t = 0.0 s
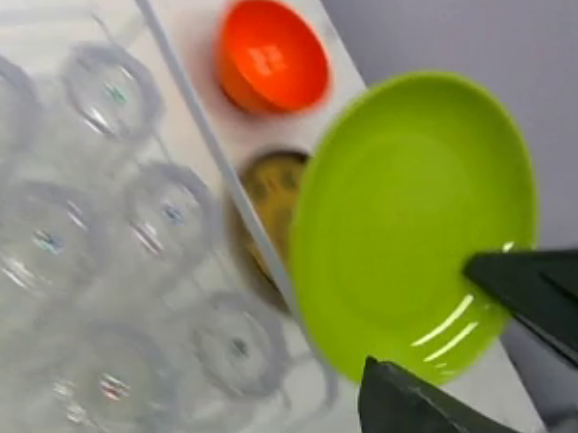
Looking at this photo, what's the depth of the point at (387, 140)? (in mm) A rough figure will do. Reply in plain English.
It's about 367 mm away.

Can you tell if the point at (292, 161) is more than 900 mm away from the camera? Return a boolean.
False

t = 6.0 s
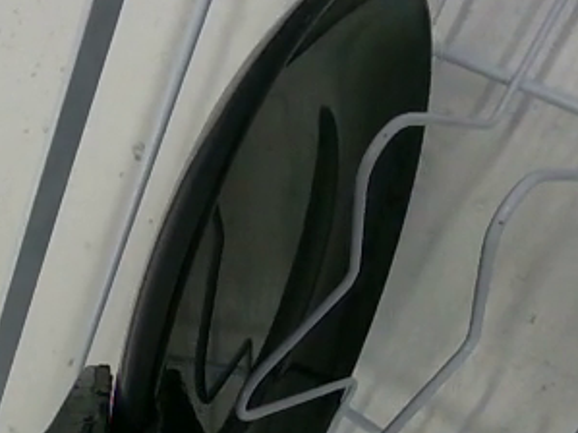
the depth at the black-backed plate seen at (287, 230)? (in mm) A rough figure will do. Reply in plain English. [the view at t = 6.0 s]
The black-backed plate seen at (287, 230) sits about 185 mm away.

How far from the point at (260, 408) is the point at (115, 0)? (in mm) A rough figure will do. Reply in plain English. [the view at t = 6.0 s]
That's roughly 170 mm.

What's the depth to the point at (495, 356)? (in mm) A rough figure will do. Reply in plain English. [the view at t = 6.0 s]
About 239 mm.

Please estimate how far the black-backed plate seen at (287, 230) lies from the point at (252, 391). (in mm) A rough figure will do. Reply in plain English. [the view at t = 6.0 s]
Around 42 mm, point to point.

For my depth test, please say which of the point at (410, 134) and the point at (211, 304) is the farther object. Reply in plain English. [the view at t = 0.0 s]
Probably the point at (211, 304).

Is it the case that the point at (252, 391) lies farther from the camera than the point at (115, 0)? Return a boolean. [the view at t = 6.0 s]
False

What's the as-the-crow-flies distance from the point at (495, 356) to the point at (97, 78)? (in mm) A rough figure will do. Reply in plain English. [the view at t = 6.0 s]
My estimate is 177 mm.

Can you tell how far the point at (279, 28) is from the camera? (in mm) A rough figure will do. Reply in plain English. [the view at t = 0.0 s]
Somewhere near 686 mm.

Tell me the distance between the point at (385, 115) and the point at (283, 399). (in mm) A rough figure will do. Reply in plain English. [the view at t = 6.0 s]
83 mm or so.

